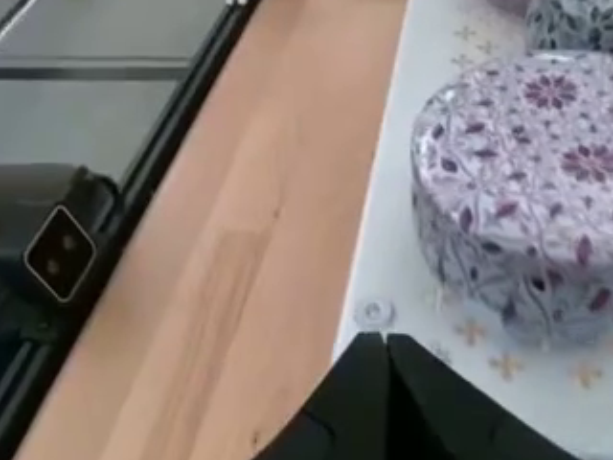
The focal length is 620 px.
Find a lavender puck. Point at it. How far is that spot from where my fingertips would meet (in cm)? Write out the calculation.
Where the fingertips would meet: pixel (391, 361), depth ≈ 10.9 cm
Lavender puck: pixel (575, 183), depth ≈ 11.5 cm
Ahead = object depth − fingertip depth = 11.5 − 10.9 = 0.6 cm
Right of the fingertips ≈ 3.5 cm
Down from the fingertips ≈ -3.2 cm
Distance = √(ahead² + right² + down²) = √(0.6² + 3.5² + (-3.2)²) = 4.8 cm
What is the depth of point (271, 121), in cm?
45.1
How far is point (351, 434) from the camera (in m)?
0.07
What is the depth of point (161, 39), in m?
2.12
